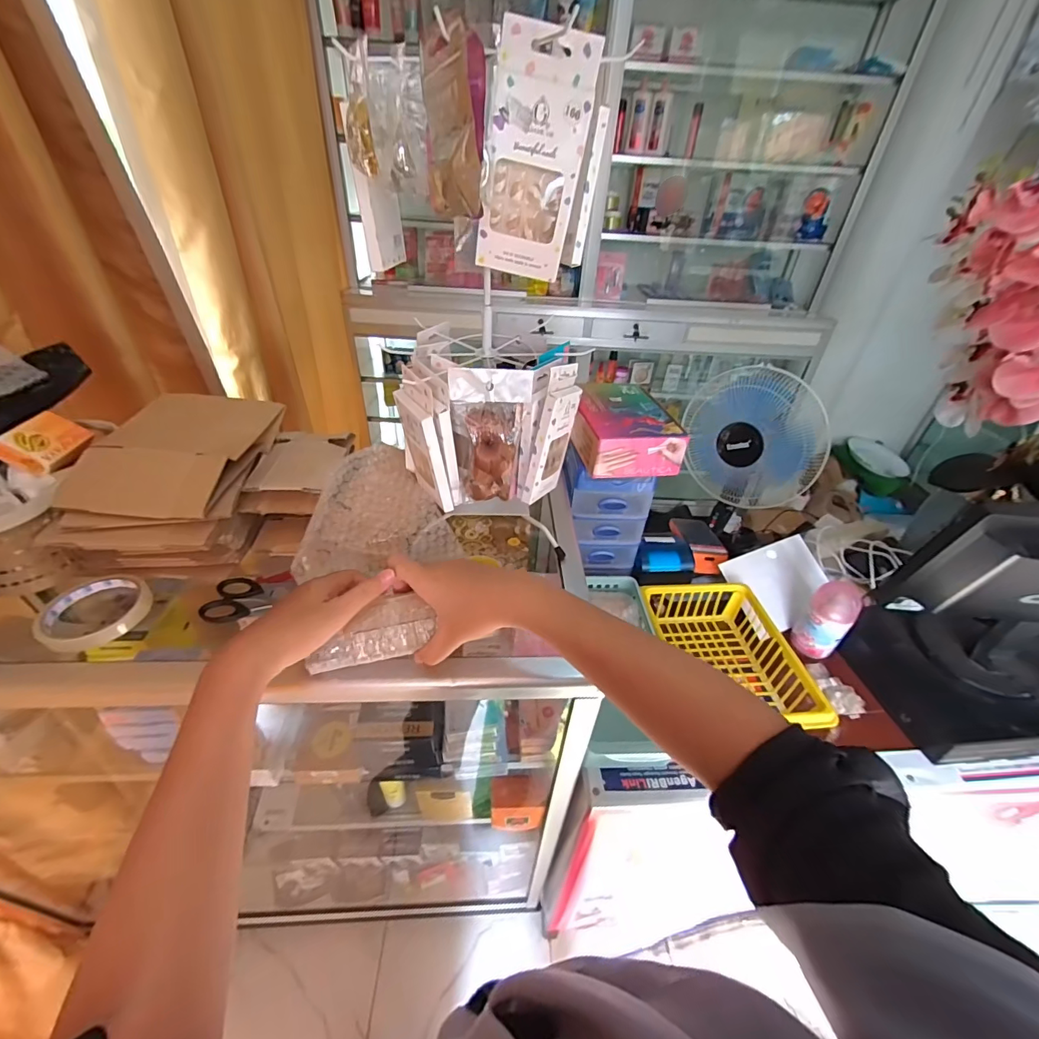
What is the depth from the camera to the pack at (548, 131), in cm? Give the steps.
Opposite edges: (553, 23), (511, 275)
Actual size across the line of sight ≈ 18.8 cm
Apparent size = √((553 - 511)² + (275 - 23)²) = 255 px
Focal length ≈ 440 px
Distance from the camera = focal length × actual size / apparent size = 440 × 18.8 / 255 = 32.4 cm
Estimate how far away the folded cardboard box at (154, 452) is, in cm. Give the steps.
Opposite edges: (54, 504), (283, 408)
Actual size across the line of sight ≈ 28.7 cm
Apparent size = √((283 - 54)² + (504 - 408)²) = 248 px
Distance from the camera = focal length × actual size / apparent size = 440 × 28.7 / 248 = 50.9 cm
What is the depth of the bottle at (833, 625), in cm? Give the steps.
Opposite edges: (850, 580), (804, 658)
Actual size across the line of sight ≈ 15.5 cm
Apparent size = √((850 - 804)² + (658 - 580)²) = 91 px
Distance from the camera = focal length × actual size / apparent size = 440 × 15.5 / 91 = 74.9 cm
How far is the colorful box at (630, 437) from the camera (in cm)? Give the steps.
Opposite edges: (571, 437), (688, 437)
Actual size across the line of sight ≈ 19.0 cm
Apparent size = 688 - 571 = 117 px
Distance from the camera = focal length × actual size / apparent size = 440 × 19.0 / 117 = 71.5 cm
